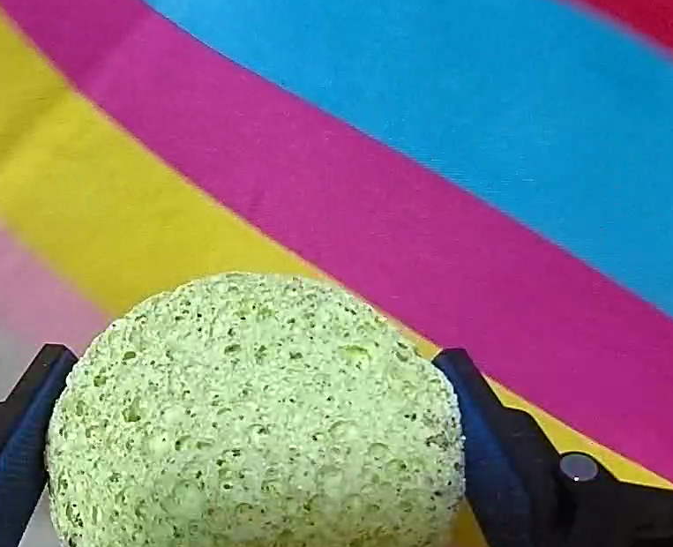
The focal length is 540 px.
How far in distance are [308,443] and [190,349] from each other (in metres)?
0.023

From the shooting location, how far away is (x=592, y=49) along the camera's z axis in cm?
12.2

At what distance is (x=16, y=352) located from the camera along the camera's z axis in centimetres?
11.5

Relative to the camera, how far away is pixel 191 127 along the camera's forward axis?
0.145m

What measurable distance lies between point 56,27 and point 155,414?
4.62 inches

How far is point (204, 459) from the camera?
72 mm

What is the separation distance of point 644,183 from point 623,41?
0.120 ft

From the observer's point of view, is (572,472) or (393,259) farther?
(393,259)

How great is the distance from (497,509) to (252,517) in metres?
0.039

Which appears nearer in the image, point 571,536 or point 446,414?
point 571,536

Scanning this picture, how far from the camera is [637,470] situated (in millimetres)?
125

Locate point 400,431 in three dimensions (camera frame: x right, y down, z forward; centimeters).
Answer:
(1.0, 2.5, 8.2)

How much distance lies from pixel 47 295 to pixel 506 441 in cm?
10.8

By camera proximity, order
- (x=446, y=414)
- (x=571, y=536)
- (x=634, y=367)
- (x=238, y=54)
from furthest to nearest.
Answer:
(x=238, y=54) → (x=634, y=367) → (x=446, y=414) → (x=571, y=536)

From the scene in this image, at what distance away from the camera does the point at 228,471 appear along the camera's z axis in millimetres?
71

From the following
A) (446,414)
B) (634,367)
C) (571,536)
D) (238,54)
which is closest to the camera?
(571,536)

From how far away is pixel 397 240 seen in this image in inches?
5.60

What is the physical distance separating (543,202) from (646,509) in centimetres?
8.6

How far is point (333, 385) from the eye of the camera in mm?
81

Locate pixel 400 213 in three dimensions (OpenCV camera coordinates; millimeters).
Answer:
(17, -16, 143)

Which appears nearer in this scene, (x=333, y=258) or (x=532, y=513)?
(x=532, y=513)

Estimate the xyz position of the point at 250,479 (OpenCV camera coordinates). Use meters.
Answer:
(-0.011, 0.029, 0.071)

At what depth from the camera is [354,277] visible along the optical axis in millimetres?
141
